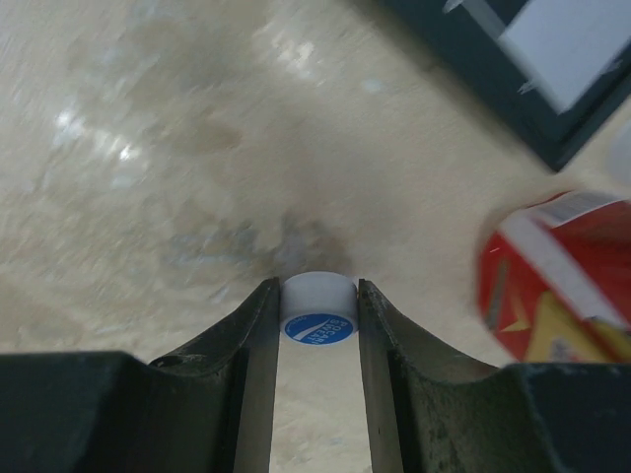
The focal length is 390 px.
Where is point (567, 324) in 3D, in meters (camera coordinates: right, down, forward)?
(0.079, 0.027, 0.125)

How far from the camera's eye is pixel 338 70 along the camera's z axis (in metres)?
0.117

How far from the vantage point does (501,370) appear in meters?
0.037

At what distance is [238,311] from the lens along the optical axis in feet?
0.354

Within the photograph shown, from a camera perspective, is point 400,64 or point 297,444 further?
point 297,444

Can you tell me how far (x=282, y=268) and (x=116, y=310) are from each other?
0.204 feet

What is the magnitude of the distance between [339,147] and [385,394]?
8.0cm

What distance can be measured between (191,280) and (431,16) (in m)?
0.113

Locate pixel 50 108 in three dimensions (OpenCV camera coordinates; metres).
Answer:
(-0.074, -0.036, 0.104)

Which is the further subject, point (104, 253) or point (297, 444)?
point (297, 444)

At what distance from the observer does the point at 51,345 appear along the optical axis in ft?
0.463

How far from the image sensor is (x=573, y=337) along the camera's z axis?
12.3 centimetres

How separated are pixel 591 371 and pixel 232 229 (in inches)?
4.61

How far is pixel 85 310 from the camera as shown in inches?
5.41

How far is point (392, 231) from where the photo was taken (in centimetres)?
15.2

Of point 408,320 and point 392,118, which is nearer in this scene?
point 408,320

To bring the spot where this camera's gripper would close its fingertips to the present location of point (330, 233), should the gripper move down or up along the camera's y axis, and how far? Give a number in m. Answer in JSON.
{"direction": "up", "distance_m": 0.021}

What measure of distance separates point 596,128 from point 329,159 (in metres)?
0.088

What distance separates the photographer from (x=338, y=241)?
0.488 ft

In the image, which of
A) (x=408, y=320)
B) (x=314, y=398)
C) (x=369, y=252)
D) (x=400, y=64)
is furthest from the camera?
(x=314, y=398)

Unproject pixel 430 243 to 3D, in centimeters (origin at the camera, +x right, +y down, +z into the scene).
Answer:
(4.4, 0.1, 16.0)

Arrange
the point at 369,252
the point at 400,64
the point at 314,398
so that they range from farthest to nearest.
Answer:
the point at 314,398 > the point at 369,252 > the point at 400,64

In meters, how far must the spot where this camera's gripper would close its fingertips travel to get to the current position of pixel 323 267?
0.009

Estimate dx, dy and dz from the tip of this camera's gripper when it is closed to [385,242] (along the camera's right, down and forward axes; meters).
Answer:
(0.026, -0.018, 0.005)

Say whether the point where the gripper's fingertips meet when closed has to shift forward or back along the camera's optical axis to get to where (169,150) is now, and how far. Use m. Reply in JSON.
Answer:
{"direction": "back", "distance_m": 0.032}

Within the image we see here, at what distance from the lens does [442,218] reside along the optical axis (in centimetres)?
15.5
